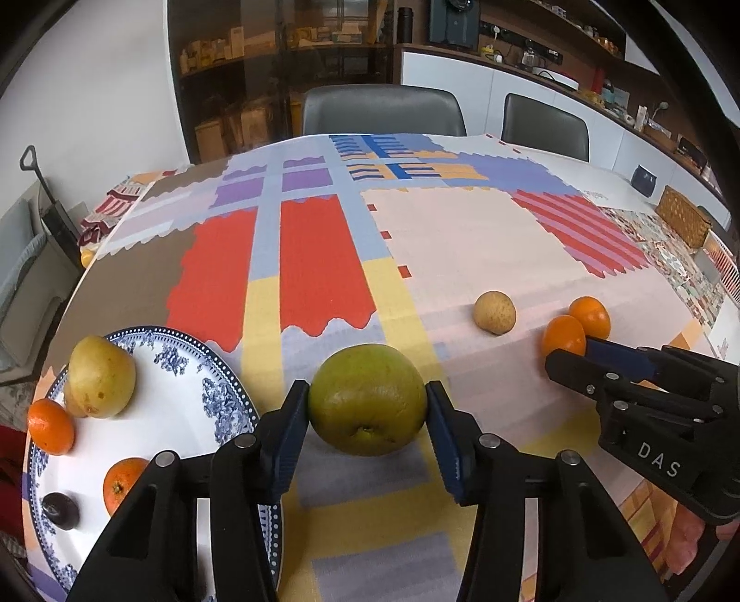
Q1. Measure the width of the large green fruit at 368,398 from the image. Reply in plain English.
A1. The physical width of the large green fruit at 368,398 comes out to 4 cm.

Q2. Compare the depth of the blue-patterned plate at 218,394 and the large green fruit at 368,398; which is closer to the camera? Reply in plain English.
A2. Of the blue-patterned plate at 218,394 and the large green fruit at 368,398, the one in front from the camera's view is the large green fruit.

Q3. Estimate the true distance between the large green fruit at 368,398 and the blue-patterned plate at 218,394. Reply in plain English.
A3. Measured in 3D, the distance from the large green fruit at 368,398 to the blue-patterned plate at 218,394 is 8 cm.

